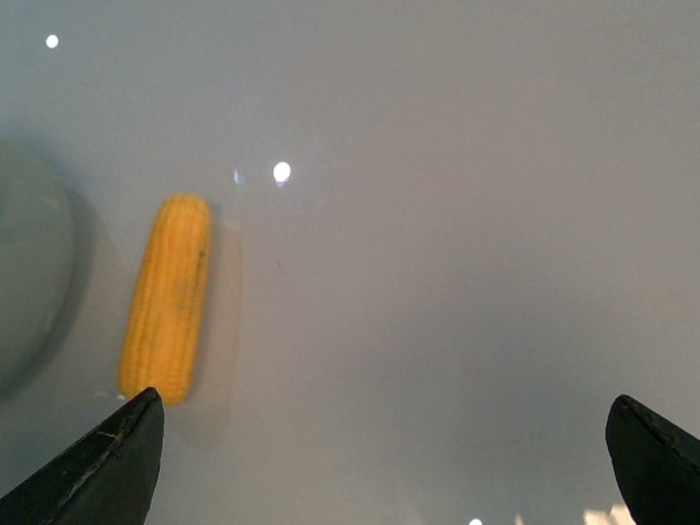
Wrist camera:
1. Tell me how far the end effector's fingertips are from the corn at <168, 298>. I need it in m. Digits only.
0.307
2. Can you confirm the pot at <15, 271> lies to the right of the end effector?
No
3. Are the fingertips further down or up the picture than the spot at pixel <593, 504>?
Up
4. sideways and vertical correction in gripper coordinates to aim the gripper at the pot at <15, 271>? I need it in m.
left 0.245 / down 0.113
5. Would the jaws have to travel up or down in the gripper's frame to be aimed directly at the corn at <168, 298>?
down
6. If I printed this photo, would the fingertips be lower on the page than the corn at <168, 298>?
Yes
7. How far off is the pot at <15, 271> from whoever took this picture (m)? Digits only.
0.389
